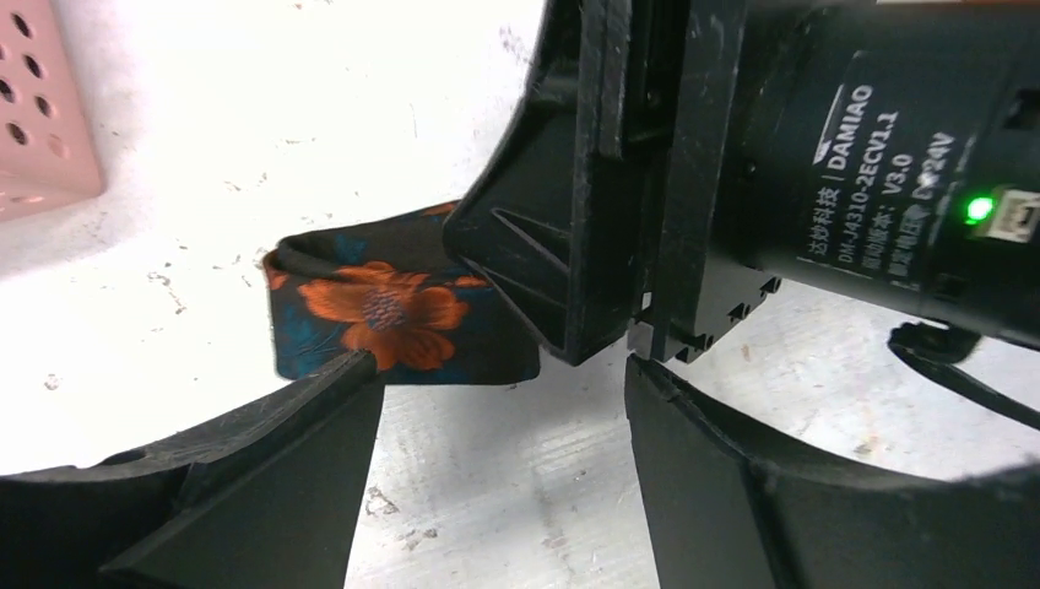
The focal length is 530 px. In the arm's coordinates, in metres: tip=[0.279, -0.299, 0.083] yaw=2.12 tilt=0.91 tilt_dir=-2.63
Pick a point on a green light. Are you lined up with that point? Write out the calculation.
Green light: pixel (980, 207)
Going straight down, the gripper lands at: (499, 345)
Offset right in the picture ≈ 0.071 m
Offset up in the picture ≈ 0.030 m
Picture right, in the arm's axes = (cos(yaw), sin(yaw)) = (cos(2.12), sin(2.12)) = (-0.522, 0.853)
Picture up, in the arm's axes = (-sin(yaw), cos(yaw)) = (-0.853, -0.522)
Move = offset right * picture right + offset up * picture up = 0.071 * (-0.522, 0.853) + 0.030 * (-0.853, -0.522) = (-0.063, 0.045) m
Goal = tip + move = (0.279, -0.299) + (-0.063, 0.045) = (0.216, -0.254) m
Distance to move = sqrt((-0.063)^2 + 0.045^2) = 0.077 m
Lined up (within 0.02 m)? 0.077 >= 0.02, so no
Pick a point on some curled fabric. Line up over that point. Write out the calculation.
Curled fabric: pixel (399, 301)
Going straight down, the gripper lands at: (499, 345)
Offset right in the picture ≈ -0.033 m
Offset up in the picture ≈ 0.018 m
Picture right, in the arm's axes = (cos(yaw), sin(yaw)) = (cos(2.12), sin(2.12)) = (-0.522, 0.853)
Picture up, in the arm's axes = (-sin(yaw), cos(yaw)) = (-0.853, -0.522)
Move = offset right * picture right + offset up * picture up = -0.033 * (-0.522, 0.853) + 0.018 * (-0.853, -0.522) = (0.002, -0.038) m
Goal = tip + move = (0.279, -0.299) + (0.002, -0.038) = (0.281, -0.337) m
Distance to move = sqrt(0.002^2 + (-0.038)^2) = 0.038 m
Already lined up (within 0.02 m)? 0.038 >= 0.02, so no
